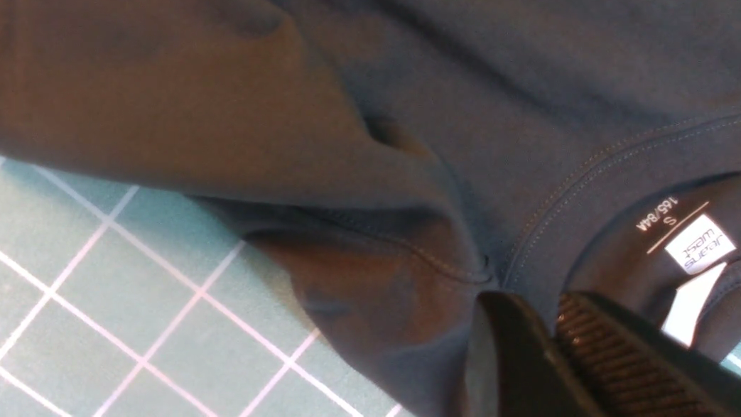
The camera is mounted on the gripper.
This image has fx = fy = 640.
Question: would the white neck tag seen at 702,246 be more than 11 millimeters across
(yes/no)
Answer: Yes

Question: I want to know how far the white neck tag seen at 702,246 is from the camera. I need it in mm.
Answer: 256 millimeters

